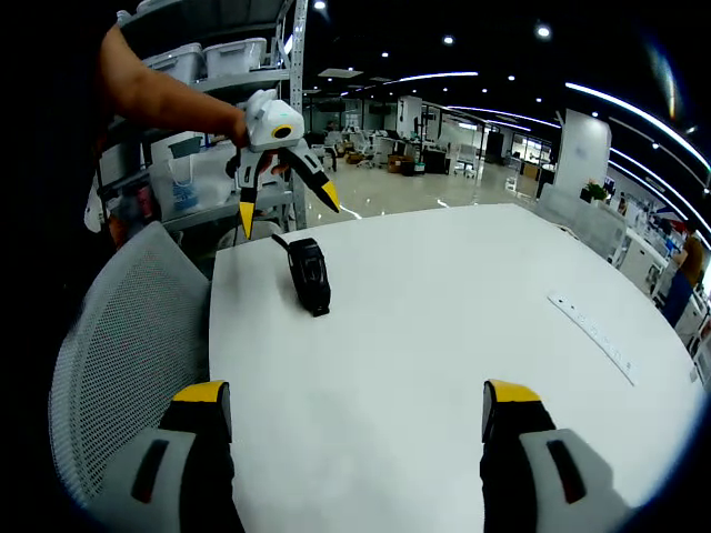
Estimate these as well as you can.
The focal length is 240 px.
Of the spot at pixel (361, 456) and the spot at pixel (382, 350), the lower depth value goes to the spot at pixel (361, 456).
Weighing the spot at pixel (210, 365) against the spot at pixel (531, 293) for camera distance, the nearer is the spot at pixel (210, 365).
The camera sees the spot at pixel (352, 168) at a depth of 476.1 centimetres.
As the crow flies, the spot at pixel (531, 293) to the spot at pixel (382, 350) is 33.3 centimetres.
Looking through the camera, the spot at pixel (389, 109) is about 519.6 centimetres away.
The camera sees the spot at pixel (381, 278) at a depth of 40.5 centimetres.
